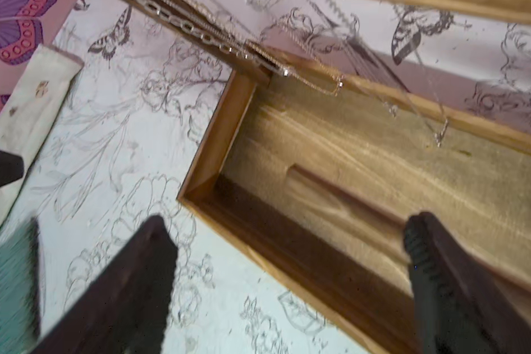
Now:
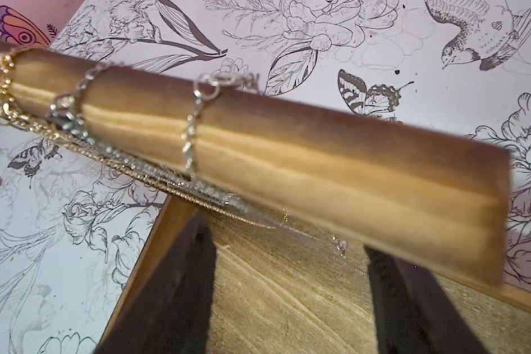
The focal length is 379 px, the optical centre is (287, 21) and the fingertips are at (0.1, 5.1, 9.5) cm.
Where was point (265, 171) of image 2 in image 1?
out of view
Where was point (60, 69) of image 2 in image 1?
out of view
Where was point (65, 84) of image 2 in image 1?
out of view
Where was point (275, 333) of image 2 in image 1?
[328, 177]
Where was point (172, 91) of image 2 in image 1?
out of view
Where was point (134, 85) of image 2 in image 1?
out of view
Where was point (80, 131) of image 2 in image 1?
out of view
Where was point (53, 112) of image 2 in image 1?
out of view
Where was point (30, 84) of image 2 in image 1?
out of view
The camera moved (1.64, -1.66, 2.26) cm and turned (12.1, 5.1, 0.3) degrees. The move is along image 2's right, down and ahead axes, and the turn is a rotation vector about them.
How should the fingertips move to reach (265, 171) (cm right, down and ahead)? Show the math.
In image 1: out of view, so can't triangulate
Estimated depth: about 6.2 cm
Right of the camera = (x - centre x) * depth / focal length = (265 - 287) * 6.2 / 379 = -0.4 cm
Down from the camera = (y - centre y) * depth / focal length = (171 - 21) * 6.2 / 379 = 2.5 cm
Offset = (right, down, depth) - fingertips = (-0.4, 2.5, 6.2) - (0.1, 5.1, 9.5) = (-0.5, -2.6, -3.3) cm
Would the fingertips close on that exact spot? no
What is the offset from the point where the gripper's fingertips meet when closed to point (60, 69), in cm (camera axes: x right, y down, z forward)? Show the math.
In image 1: out of view, so can't triangulate
Estimated depth: about 10.0 cm
Right of the camera = (x - centre x) * depth / focal length = (60 - 287) * 10.0 / 379 = -6.0 cm
Down from the camera = (y - centre y) * depth / focal length = (69 - 21) * 10.0 / 379 = 1.3 cm
Offset = (right, down, depth) - fingertips = (-6.0, 1.3, 10.0) - (0.1, 5.1, 9.5) = (-6.1, -3.8, 0.5) cm
Would the fingertips close on that exact spot? no
